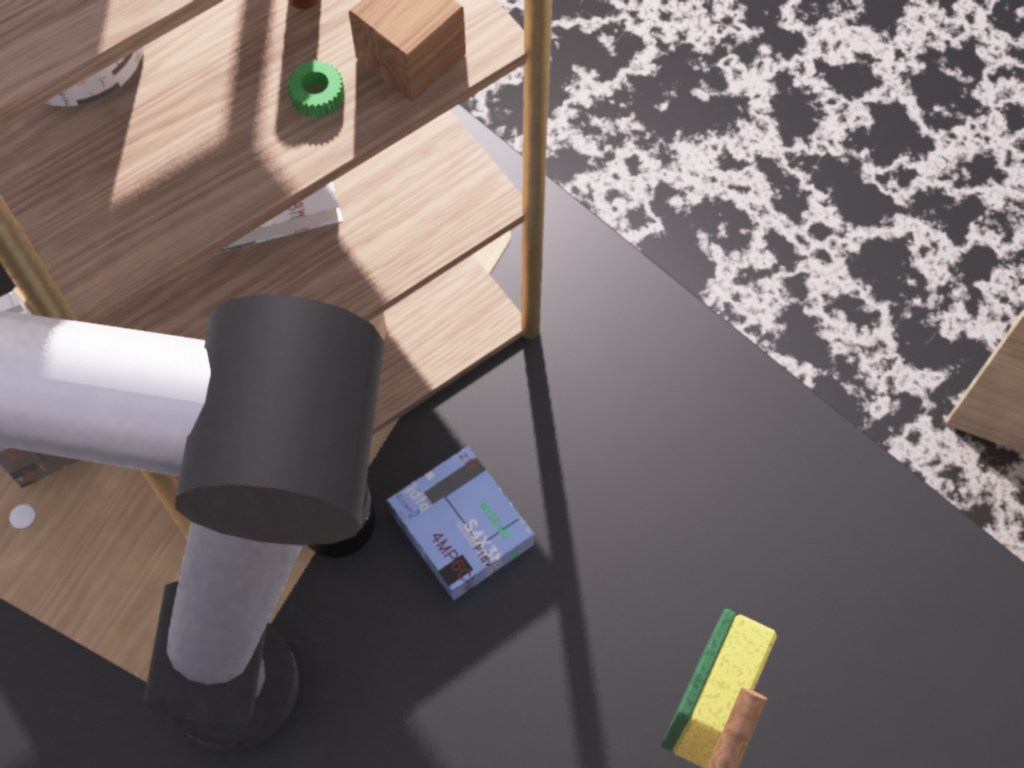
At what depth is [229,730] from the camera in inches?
42.16

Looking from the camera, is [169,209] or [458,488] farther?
[458,488]

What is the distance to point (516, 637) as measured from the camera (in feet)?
3.72

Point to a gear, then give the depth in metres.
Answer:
[313, 77], 0.861 metres

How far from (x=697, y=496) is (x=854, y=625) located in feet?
0.51

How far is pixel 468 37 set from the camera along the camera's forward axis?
0.88m

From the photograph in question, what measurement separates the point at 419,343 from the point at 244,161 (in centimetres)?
39.0

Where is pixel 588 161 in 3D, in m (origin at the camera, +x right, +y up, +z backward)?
(0.115, 0.334, -2.252)

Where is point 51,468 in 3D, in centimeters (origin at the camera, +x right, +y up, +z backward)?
(-36.1, -6.6, -117.6)

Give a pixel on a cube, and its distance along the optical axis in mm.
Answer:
(408, 40), 825 mm

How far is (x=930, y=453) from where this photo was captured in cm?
206.6

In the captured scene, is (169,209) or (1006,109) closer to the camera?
(169,209)

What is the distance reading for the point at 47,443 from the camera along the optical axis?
24.10 inches

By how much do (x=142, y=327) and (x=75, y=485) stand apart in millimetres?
225

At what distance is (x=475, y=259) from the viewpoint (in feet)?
4.10

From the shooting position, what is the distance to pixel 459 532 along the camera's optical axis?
1.14m

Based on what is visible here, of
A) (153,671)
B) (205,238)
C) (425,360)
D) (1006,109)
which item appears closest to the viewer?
(205,238)

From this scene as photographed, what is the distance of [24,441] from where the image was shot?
2.020ft

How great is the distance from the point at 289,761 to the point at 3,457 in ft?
1.02
